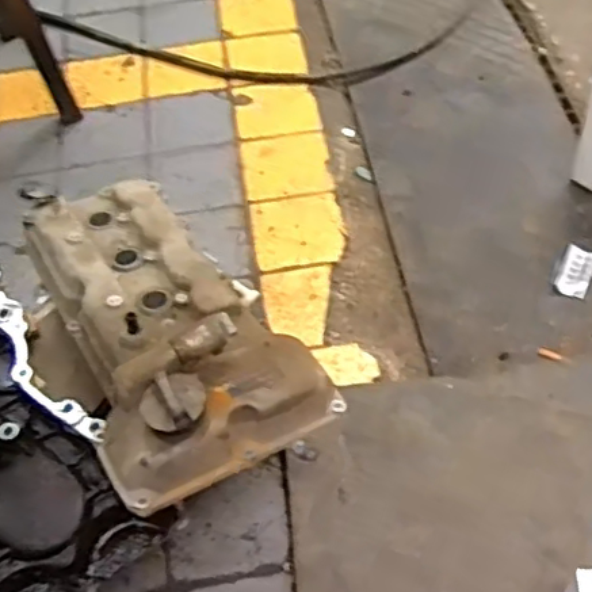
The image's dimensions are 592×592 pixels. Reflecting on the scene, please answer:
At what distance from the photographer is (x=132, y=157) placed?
56.27 inches

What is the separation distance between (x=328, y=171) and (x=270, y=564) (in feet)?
2.266

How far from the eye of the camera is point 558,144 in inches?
51.53

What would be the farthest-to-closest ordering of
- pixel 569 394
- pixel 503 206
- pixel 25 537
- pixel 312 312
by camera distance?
pixel 503 206 → pixel 312 312 → pixel 569 394 → pixel 25 537

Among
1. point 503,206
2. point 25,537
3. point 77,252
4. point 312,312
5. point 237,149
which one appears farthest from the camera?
point 237,149

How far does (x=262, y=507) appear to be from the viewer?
38.14 inches

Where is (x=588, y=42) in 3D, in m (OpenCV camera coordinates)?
(0.580, -0.499, 1.501)

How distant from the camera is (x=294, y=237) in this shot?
125.4cm

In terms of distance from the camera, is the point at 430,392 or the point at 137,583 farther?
the point at 430,392

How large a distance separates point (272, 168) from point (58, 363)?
1.857 feet

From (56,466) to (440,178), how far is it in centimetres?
83.8

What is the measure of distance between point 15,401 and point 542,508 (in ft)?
2.039

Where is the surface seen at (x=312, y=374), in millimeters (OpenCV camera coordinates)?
(17, 75, 724)

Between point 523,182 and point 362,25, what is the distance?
0.533m

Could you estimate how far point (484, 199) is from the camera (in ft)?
4.243

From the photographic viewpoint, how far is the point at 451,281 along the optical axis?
119.9 centimetres

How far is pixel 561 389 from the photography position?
1034 millimetres

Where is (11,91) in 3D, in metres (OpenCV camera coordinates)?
(-0.536, -0.386, 1.560)

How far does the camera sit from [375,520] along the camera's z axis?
916 mm

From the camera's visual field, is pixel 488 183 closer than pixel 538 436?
No

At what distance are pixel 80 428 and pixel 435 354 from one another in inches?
21.51

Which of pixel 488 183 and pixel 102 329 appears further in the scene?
pixel 488 183

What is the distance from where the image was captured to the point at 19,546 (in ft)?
2.368
